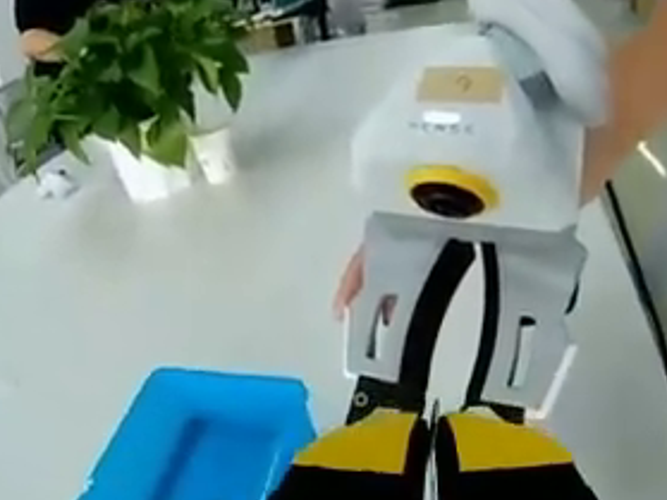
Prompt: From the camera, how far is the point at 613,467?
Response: about 24.6 centimetres

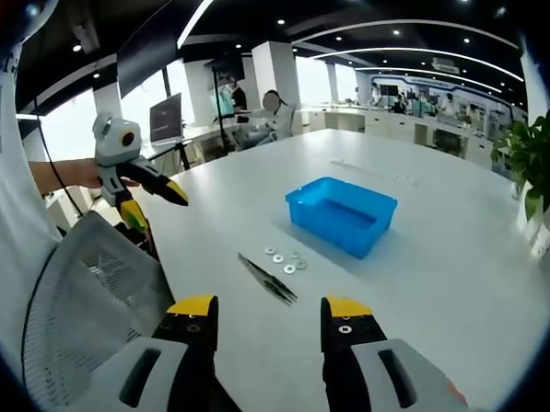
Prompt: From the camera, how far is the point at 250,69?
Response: about 372.7 centimetres

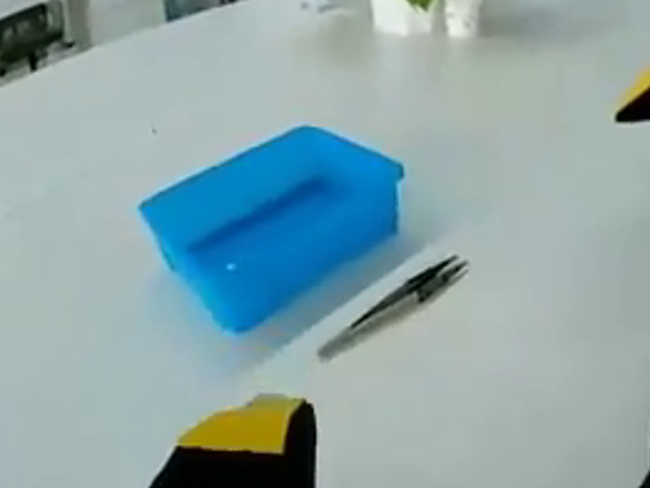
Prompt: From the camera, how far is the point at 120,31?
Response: about 249.8 centimetres

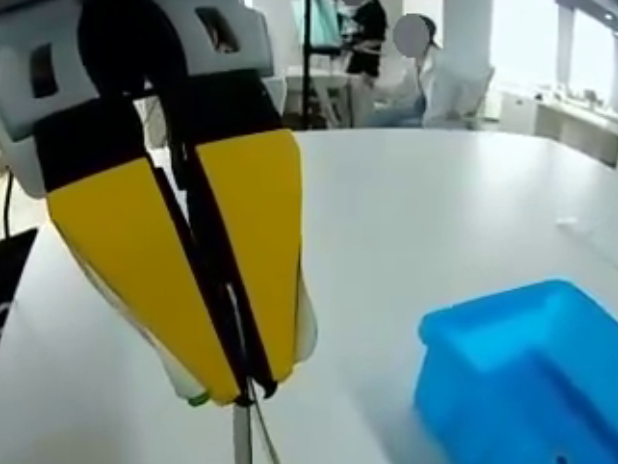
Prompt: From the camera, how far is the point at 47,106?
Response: about 7.6 centimetres

